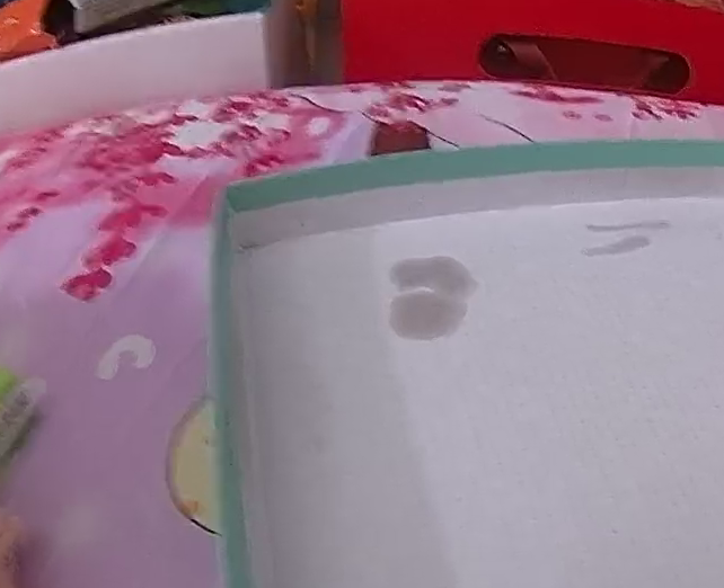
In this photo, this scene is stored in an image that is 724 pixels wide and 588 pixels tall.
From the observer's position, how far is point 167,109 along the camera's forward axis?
1.285 feet

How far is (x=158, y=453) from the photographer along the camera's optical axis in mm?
208

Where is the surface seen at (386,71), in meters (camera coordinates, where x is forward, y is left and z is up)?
(0.458, -0.011, 0.153)

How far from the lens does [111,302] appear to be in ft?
0.869

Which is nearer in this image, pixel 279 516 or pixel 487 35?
pixel 279 516

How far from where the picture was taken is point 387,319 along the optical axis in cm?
24.1

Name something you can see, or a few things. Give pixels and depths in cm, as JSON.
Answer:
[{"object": "red gift box", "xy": [559, 8], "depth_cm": 44.1}, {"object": "shallow teal-rimmed box lid", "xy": [244, 566], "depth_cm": 15.6}]

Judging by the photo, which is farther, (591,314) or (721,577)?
(591,314)

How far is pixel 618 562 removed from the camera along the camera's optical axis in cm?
16.4

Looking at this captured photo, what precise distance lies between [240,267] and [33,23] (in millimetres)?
268

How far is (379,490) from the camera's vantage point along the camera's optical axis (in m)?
0.189

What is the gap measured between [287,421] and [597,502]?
0.096 m

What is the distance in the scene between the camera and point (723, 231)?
10.73 inches

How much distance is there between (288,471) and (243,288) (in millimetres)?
84

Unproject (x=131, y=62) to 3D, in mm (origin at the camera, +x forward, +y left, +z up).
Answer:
(408, 147, 153)

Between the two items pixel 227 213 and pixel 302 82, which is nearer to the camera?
pixel 227 213

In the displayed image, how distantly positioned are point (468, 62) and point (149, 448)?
0.346 m

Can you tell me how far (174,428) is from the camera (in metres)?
0.215
